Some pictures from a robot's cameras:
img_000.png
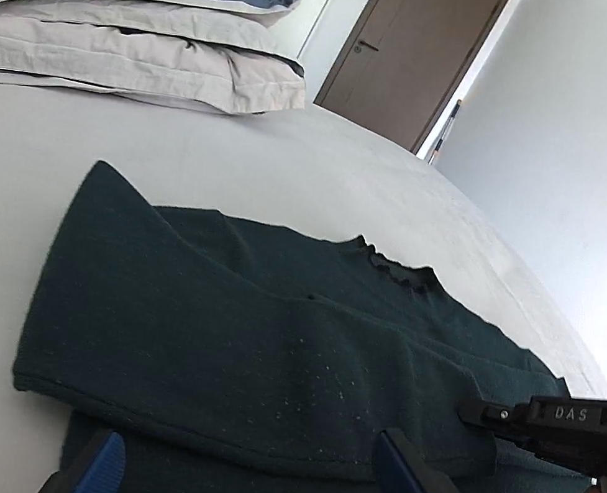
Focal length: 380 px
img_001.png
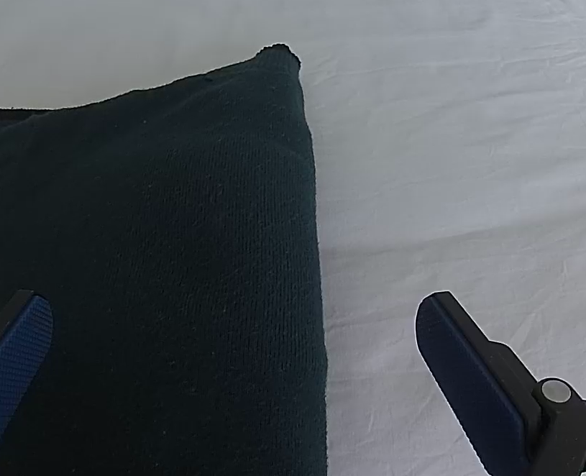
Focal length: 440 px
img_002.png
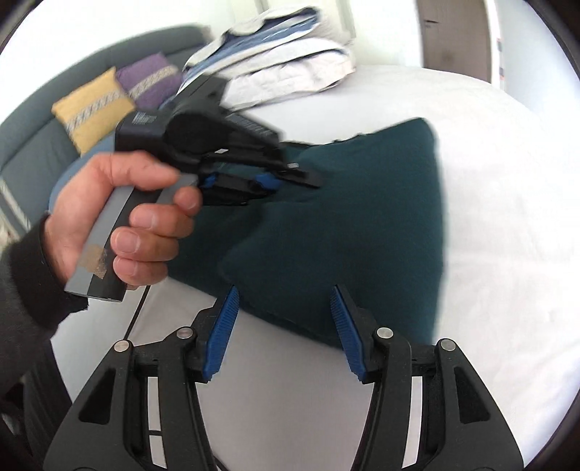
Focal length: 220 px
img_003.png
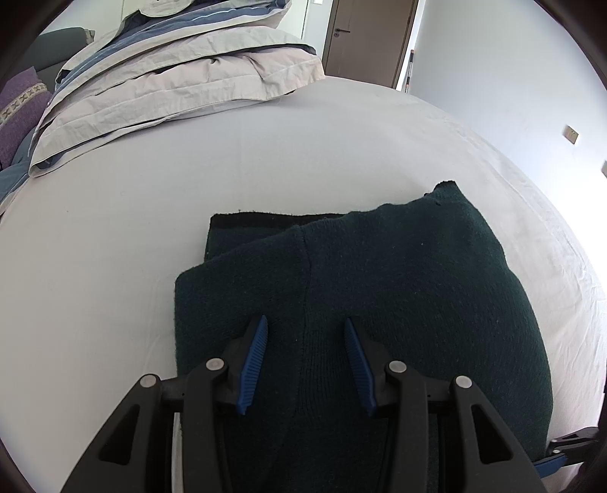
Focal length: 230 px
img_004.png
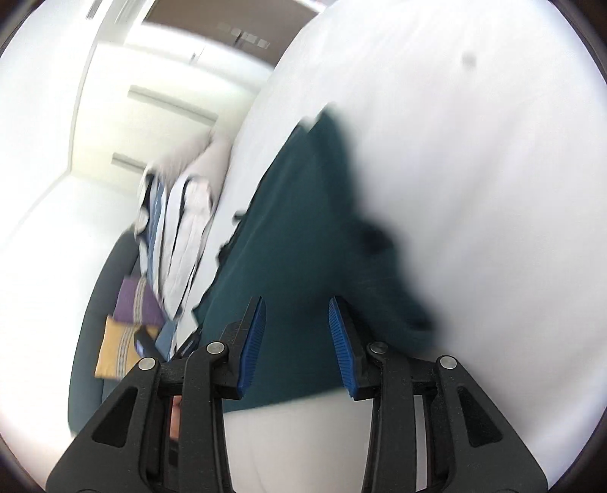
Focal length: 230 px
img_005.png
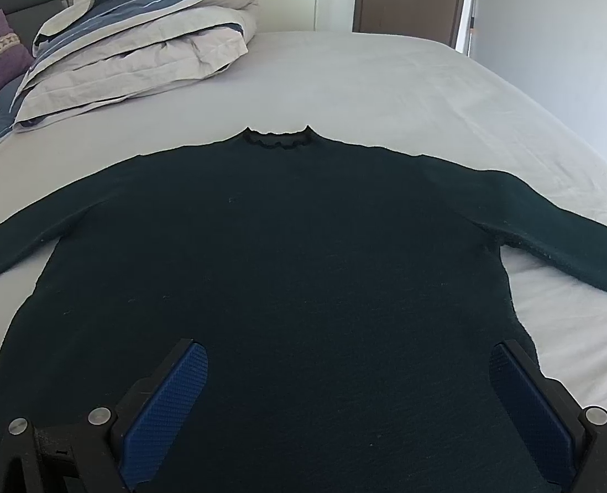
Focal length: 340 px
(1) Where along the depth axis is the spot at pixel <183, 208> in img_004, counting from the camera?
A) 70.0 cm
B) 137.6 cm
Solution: A
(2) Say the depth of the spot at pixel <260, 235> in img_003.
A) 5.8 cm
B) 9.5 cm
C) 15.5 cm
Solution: C
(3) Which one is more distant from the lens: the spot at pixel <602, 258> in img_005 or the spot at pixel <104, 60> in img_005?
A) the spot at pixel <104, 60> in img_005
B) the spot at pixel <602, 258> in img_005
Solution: A
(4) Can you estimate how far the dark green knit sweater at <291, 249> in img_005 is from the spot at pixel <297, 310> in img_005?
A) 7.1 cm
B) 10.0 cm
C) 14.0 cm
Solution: A
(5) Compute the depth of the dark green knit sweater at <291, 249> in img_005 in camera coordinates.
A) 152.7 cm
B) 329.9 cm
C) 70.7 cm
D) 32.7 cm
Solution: D
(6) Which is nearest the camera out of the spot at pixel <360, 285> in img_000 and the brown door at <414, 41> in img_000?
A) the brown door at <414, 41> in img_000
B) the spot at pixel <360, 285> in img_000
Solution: B
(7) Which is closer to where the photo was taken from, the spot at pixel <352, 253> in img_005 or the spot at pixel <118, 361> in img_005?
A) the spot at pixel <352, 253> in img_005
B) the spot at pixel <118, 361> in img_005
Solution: B
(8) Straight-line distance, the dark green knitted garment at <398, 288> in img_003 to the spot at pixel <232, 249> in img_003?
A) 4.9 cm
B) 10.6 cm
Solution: B
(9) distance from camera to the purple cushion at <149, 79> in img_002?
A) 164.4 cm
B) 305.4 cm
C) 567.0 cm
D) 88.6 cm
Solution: D
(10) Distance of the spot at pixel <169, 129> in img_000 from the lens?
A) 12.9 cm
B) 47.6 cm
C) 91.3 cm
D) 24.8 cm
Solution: B
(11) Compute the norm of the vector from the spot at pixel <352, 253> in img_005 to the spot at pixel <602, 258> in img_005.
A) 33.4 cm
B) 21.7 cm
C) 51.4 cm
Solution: A
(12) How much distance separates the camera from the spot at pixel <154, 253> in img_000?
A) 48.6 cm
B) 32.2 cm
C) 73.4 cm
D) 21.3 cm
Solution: D
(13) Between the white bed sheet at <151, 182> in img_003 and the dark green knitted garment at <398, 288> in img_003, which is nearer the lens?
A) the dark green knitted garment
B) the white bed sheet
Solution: A
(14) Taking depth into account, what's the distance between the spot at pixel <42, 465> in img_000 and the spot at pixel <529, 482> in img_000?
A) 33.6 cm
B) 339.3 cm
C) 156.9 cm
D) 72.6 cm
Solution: A
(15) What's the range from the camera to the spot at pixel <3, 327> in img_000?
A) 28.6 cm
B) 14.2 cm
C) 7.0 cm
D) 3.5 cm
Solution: B
